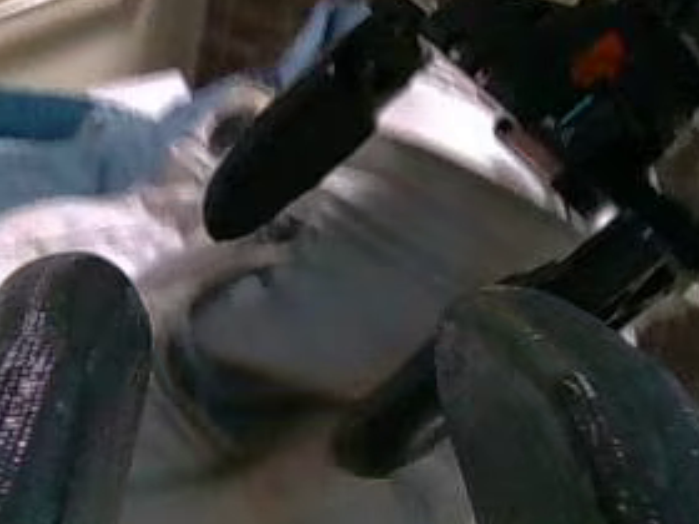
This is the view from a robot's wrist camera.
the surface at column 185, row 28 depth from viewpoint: 60.6 cm
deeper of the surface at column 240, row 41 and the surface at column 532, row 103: the surface at column 240, row 41
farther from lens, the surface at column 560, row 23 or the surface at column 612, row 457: the surface at column 560, row 23
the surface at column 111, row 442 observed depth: 7.6 cm
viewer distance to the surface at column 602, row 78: 19.2 cm
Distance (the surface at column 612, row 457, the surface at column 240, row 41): 59.3 cm
